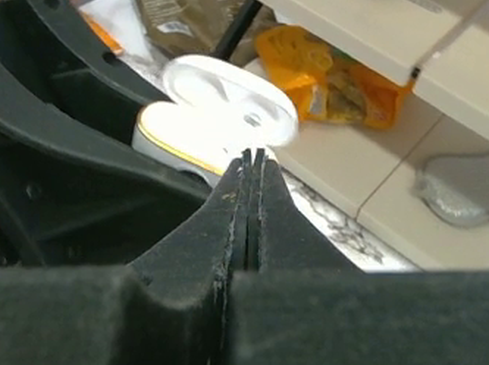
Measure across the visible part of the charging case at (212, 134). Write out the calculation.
Actual size ≈ 4.2 cm
Edge pixels: (193, 173), (244, 71)
Apparent size = sqrt((244 - 193)^2 + (173 - 71)^2) = 114 px
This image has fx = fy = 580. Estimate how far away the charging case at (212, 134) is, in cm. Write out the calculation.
Depth = focal length * actual size / apparent size = 580 * 4.2 / 114 = 21.4 cm
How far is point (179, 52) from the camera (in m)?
0.74
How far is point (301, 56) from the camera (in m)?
0.65
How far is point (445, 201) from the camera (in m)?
0.61
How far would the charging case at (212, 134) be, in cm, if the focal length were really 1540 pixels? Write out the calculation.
Depth = focal length * actual size / apparent size = 1540 * 4.2 / 114 = 56.7 cm
